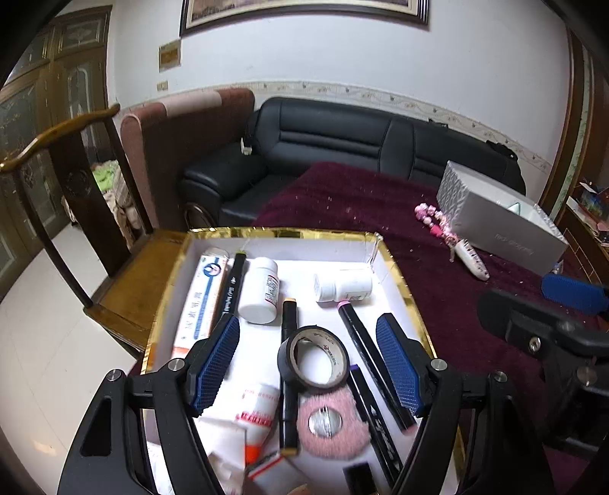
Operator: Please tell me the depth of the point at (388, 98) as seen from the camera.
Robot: 116.3 centimeters
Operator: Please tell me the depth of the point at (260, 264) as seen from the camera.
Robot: 22.3 centimeters
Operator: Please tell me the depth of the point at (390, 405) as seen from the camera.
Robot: 15.8 centimeters
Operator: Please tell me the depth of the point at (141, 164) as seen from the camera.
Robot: 80.8 centimeters
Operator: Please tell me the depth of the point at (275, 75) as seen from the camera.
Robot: 124.9 centimeters
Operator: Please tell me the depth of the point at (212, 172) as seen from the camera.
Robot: 103.2 centimeters
